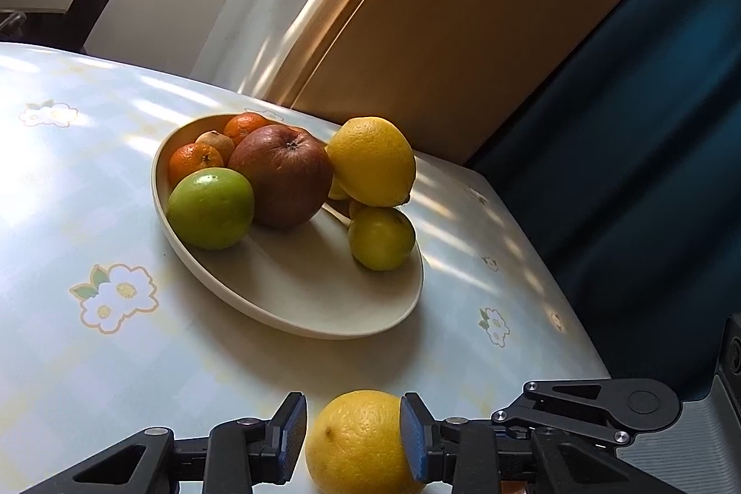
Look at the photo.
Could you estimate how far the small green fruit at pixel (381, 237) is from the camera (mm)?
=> 283 mm
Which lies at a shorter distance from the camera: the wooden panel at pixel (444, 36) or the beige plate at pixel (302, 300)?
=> The beige plate
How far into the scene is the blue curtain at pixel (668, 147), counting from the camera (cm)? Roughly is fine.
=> 45 cm
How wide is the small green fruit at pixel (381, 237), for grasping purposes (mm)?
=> 48 mm
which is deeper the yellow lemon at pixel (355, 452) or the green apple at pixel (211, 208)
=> The green apple
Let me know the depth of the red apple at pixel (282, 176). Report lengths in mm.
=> 236 mm
